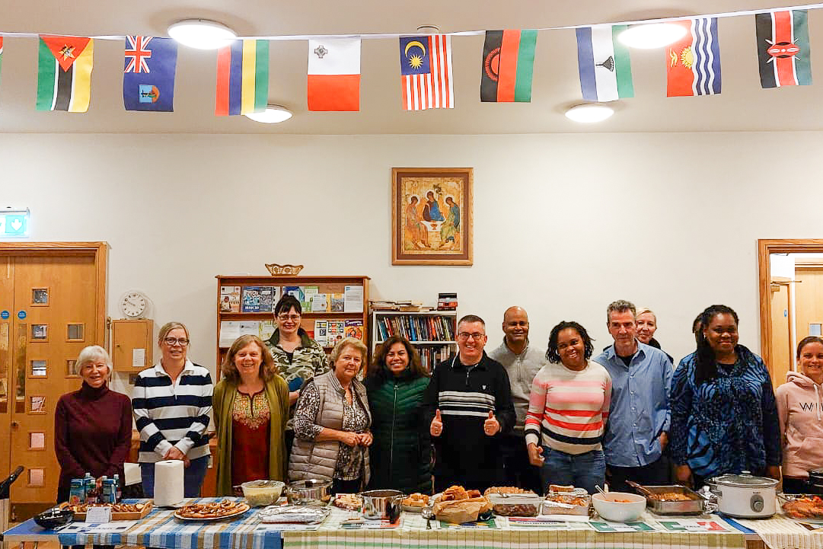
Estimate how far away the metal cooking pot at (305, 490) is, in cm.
348.2
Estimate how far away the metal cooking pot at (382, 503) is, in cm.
330.7
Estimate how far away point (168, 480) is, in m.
3.471
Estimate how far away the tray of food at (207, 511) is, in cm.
335.2
